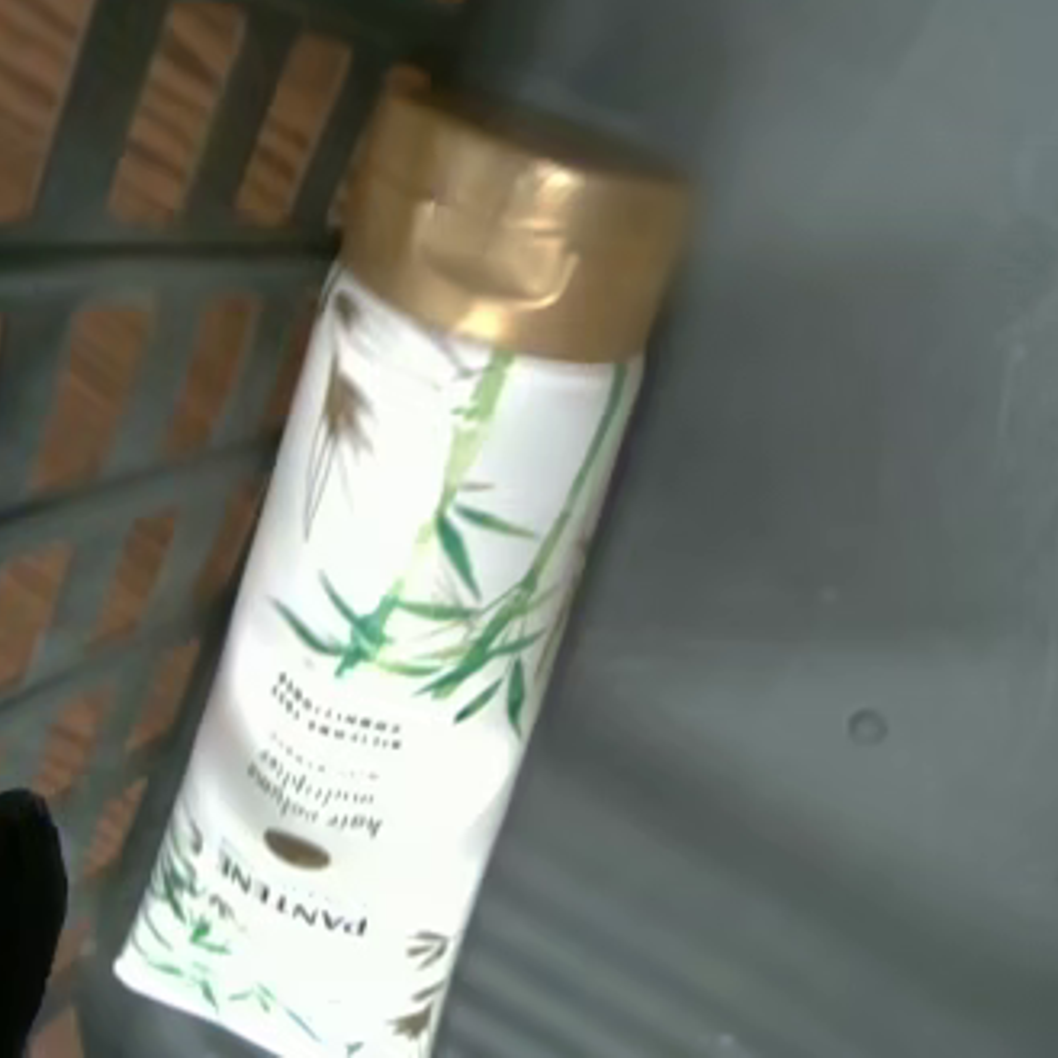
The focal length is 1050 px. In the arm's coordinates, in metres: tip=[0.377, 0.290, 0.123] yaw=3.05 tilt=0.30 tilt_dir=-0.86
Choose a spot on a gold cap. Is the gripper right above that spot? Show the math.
Gold cap: pixel (516, 220)
Going straight down, the gripper lands at: (707, 535)
Gap right in the picture ≈ -0.022 m
Gap up in the picture ≈ 0.055 m
Picture right, in the arm's axes = (cos(yaw), sin(yaw)) = (cos(3.05), sin(3.05)) = (-0.996, 0.091)
Picture up, in the arm's axes = (-sin(yaw), cos(yaw)) = (-0.091, -0.996)
Move = gap right × picture right + gap up × picture up = -0.022 × (-0.996, 0.091) + 0.055 × (-0.091, -0.996) = (0.017, -0.057) m
Goal = tip + move = (0.377, 0.290) + (0.017, -0.057) = (0.394, 0.233) m
Distance to move = √(0.017² + (-0.057)²) = 0.059 m
Lined up (within 0.02 m)? 0.059 ≥ 0.02, so no
